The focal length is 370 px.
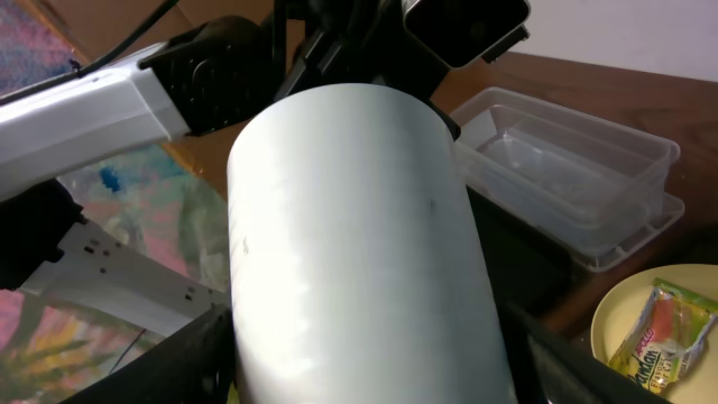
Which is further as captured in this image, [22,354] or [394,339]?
[22,354]

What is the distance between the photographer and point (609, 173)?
481mm

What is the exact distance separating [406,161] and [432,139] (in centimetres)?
1.4

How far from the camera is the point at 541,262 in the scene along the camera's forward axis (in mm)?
466

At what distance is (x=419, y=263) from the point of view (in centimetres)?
7.4

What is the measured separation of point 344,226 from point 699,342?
1.390 ft

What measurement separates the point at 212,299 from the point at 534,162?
0.519 m

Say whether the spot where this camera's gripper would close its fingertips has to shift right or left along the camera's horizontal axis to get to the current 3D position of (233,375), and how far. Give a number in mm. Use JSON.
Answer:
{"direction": "left", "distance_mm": 31}

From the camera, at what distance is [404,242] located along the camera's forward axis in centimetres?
7.5

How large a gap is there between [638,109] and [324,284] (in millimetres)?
688

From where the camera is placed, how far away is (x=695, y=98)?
1.731 ft

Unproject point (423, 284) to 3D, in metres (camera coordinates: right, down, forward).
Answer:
(0.014, 0.017, 0.073)

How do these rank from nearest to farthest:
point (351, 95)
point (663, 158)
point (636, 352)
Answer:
1. point (351, 95)
2. point (636, 352)
3. point (663, 158)

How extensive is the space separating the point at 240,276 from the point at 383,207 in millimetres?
37

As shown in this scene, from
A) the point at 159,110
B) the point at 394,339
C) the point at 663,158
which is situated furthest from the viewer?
the point at 663,158

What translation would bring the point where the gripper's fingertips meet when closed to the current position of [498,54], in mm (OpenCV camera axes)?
(70, -106, 81)

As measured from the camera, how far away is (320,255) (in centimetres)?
7.4

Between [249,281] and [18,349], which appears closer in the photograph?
[249,281]

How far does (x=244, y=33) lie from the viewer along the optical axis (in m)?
0.229

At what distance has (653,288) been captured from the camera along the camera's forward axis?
0.375 meters

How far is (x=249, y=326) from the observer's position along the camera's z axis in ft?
0.253

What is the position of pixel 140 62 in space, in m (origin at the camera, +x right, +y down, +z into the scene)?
(-0.143, -0.091, 0.240)

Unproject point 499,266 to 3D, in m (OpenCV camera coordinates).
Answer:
(0.195, 0.090, 0.492)

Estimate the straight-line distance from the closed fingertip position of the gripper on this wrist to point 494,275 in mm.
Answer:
438

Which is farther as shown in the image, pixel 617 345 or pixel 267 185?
pixel 617 345

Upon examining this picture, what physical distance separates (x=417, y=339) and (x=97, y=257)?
0.384 meters

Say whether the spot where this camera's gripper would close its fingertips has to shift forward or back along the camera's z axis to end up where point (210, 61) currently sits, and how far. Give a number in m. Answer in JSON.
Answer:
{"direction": "forward", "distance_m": 0.138}
